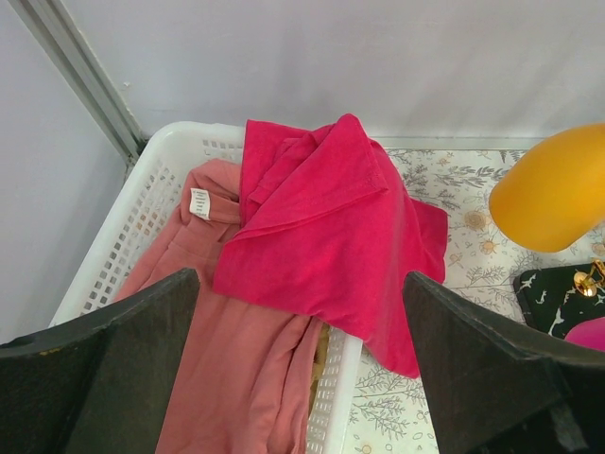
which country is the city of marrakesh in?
marrakesh is in morocco.
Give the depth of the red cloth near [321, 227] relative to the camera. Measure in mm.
~355 mm
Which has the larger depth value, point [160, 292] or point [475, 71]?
point [475, 71]
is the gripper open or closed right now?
it's open
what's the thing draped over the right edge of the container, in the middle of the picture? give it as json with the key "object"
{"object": "cloth"}
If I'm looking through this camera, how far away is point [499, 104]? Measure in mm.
~490 mm
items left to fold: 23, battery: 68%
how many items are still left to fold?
there are 23 items left to fold.
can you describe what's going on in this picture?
a white plastic basket with salmon-coloured fabric in it sits against pale walls, and a bright pinkish-red cloth is draped over its edge. to the right there's a smooth orange-yellow rounded object and a black patterned piece with something gold on it, over a floral surface. two dark gripper fingers reach in from the bottom.
